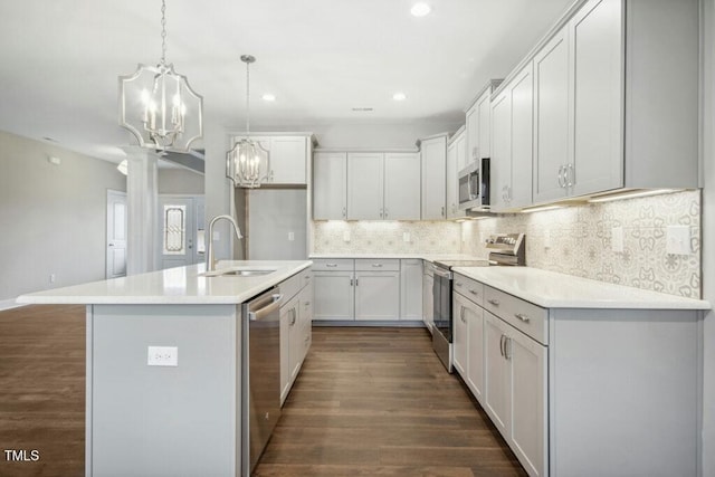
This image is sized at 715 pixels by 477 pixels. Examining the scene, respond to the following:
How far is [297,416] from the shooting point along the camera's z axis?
2404 mm

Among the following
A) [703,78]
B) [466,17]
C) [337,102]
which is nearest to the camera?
[703,78]

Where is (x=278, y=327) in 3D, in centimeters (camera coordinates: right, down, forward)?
(-45, 52, 217)

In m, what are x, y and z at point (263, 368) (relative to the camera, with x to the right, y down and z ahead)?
(-0.48, 0.65, 1.90)

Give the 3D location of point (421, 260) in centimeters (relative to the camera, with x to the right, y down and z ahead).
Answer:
(79, 27, 462)

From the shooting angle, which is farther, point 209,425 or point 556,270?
point 556,270

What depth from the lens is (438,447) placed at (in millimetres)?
2066

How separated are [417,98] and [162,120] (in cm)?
286

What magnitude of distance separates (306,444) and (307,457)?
0.13m

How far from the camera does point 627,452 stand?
1537 millimetres

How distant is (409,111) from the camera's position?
4.62 metres

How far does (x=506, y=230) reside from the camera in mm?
3588

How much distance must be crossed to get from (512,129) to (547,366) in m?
1.69

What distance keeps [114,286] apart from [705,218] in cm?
261

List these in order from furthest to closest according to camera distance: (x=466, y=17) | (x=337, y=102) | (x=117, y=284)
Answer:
1. (x=337, y=102)
2. (x=466, y=17)
3. (x=117, y=284)

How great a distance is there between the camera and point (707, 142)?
152cm

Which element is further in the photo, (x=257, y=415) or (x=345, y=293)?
(x=345, y=293)

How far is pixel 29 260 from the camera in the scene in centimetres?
605

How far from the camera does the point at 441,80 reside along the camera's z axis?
12.3ft

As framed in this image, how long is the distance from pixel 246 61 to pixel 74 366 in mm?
3042

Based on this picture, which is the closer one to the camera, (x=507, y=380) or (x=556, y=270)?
(x=507, y=380)

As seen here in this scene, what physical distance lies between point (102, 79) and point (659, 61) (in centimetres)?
455

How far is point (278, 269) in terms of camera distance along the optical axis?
2709 mm
